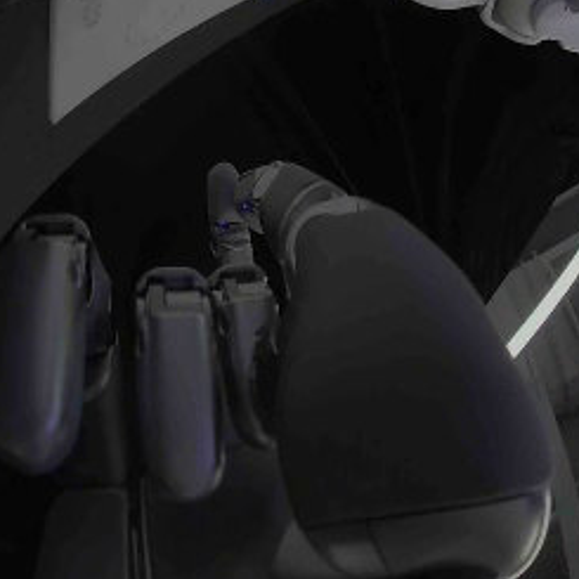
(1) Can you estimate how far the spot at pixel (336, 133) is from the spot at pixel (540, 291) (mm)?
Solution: 2653 mm
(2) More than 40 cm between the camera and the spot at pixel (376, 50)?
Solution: yes
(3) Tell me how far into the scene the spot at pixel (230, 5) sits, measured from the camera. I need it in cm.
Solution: 27.5 cm
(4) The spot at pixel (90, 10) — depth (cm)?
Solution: 12.0 cm
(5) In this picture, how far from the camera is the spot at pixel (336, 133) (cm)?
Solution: 80.7 cm
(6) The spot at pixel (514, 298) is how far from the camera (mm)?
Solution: 2406 mm
